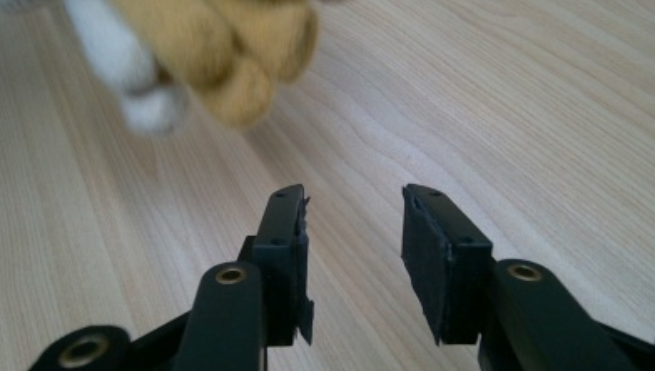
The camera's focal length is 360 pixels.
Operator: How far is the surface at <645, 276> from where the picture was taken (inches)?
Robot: 5.9 inches
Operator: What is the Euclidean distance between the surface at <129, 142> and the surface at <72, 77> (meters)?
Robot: 0.090 meters
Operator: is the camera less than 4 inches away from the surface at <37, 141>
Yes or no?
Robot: no
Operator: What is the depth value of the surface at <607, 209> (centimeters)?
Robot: 16.4 centimeters
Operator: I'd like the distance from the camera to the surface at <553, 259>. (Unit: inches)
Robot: 6.2 inches
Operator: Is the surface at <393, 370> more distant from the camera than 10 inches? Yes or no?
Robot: no
